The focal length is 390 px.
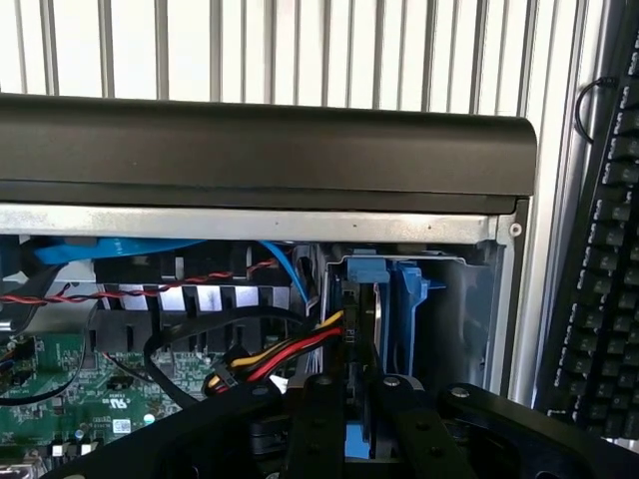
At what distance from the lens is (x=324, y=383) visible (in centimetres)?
10.5

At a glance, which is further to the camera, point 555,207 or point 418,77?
point 555,207

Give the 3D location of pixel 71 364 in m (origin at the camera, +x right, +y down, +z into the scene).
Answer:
(-0.191, 0.093, 0.299)

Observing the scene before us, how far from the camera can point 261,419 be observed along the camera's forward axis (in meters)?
0.096

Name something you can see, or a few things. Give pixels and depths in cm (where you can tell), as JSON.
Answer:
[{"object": "black keyboard", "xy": [609, 258], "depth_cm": 30.1}, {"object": "disk", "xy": [361, 338]}]

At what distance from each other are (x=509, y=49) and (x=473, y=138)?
0.224m

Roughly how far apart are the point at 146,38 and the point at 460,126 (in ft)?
0.844

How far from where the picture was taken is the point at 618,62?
30.0 centimetres

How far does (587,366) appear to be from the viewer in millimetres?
313

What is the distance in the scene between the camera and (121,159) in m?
0.134

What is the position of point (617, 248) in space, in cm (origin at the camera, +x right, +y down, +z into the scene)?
(23.6, 0.4, 30.8)

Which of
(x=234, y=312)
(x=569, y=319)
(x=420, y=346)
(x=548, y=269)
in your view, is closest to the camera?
(x=234, y=312)

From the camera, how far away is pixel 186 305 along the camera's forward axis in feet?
0.721

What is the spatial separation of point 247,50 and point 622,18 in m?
0.292

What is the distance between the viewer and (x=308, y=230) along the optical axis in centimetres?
14.3

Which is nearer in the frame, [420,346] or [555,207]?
[420,346]

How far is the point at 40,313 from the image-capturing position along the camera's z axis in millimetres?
304

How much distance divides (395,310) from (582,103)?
25.7 centimetres
